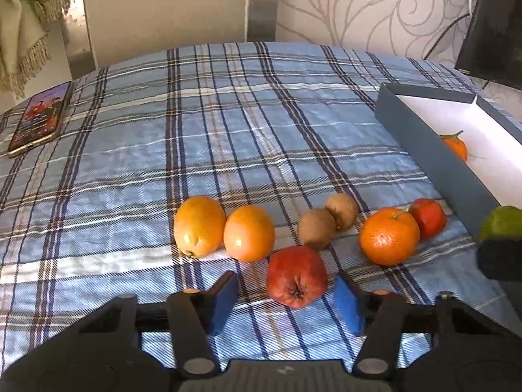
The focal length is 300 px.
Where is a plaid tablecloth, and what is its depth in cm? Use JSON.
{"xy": [130, 207], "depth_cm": 19.5}
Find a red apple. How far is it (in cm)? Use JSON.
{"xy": [296, 276], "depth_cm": 14.3}
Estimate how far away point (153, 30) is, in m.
0.401
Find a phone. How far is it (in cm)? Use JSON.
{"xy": [40, 120], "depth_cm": 26.0}
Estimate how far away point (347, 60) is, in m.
0.412
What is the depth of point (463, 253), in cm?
18.7
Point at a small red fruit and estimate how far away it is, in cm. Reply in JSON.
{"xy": [428, 218], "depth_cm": 18.4}
